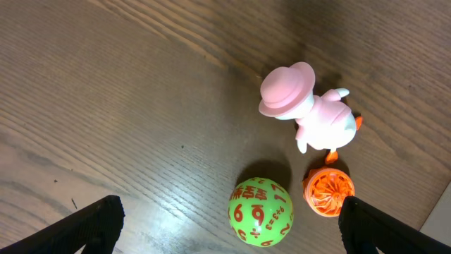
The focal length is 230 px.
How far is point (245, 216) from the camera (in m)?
0.207
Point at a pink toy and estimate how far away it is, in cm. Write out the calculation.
Pixel: (329, 125)
Edges: (267, 76), (349, 141)
Apparent span = √((349 − 267)² + (141 − 76)²) = 105 px
Actual span ≈ 10.3 cm
Distance from the camera = focal length × actual span ÷ apparent span = 230 × 10.3 ÷ 105 = 22.6 cm
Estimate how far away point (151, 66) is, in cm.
27.0
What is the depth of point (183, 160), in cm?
26.9
